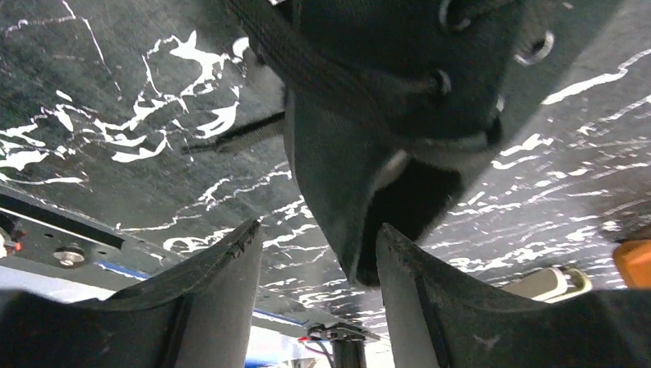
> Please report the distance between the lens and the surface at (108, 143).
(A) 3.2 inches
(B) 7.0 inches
B
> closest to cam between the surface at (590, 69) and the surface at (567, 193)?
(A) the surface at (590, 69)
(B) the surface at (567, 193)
A
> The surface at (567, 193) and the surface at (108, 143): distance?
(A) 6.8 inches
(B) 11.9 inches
B
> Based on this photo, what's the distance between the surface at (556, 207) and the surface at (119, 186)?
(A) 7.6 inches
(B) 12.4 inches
B
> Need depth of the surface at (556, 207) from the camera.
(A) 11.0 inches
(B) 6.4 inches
A
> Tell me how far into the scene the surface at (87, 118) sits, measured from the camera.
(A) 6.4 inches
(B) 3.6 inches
A
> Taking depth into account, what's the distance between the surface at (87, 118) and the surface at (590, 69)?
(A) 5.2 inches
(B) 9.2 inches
B
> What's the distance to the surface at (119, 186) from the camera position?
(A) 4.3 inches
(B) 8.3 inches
B
